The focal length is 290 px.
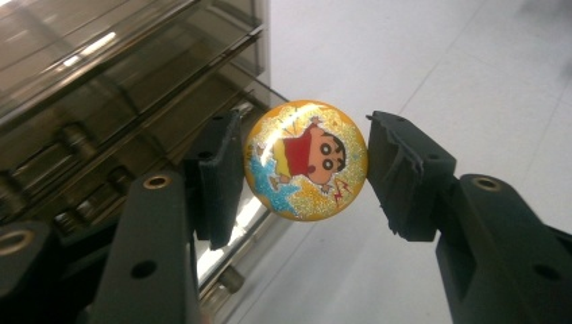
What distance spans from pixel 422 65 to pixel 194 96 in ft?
0.631

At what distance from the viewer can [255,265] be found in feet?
0.541

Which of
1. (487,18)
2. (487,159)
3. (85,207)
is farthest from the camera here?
(487,18)

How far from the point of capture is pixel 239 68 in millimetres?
161

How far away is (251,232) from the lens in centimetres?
14.3

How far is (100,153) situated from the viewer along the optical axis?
11.6 centimetres

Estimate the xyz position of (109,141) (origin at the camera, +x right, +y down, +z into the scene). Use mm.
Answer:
(-71, -9, 117)

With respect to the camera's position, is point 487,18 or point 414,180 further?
point 487,18

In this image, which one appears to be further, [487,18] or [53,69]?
[487,18]

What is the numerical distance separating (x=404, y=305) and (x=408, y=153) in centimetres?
11.6

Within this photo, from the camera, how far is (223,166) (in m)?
0.077

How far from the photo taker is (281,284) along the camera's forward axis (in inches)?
6.33

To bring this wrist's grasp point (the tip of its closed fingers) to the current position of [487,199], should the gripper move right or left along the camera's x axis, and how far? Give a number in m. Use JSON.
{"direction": "right", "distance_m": 0.040}

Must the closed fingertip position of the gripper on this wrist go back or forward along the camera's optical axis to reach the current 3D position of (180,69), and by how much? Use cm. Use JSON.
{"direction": "forward", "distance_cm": 2.0}

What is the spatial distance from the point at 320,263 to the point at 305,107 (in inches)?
4.08

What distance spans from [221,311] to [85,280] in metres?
0.108

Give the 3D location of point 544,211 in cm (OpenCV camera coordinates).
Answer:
(16.5, 3.1, 18.6)

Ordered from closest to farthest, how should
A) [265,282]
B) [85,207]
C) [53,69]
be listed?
[53,69], [85,207], [265,282]

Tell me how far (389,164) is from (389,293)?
105 millimetres

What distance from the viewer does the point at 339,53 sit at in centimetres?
24.4

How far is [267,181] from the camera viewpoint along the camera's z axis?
0.090 metres

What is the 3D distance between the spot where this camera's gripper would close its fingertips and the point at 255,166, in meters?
0.022

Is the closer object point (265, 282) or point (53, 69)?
point (53, 69)

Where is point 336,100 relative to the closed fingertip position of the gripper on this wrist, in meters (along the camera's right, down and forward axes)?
(0.033, -0.042, 0.113)

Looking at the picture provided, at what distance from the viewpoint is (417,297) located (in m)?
0.159

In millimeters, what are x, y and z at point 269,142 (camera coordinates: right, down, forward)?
(-5, -6, 94)

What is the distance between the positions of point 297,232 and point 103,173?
10.5cm
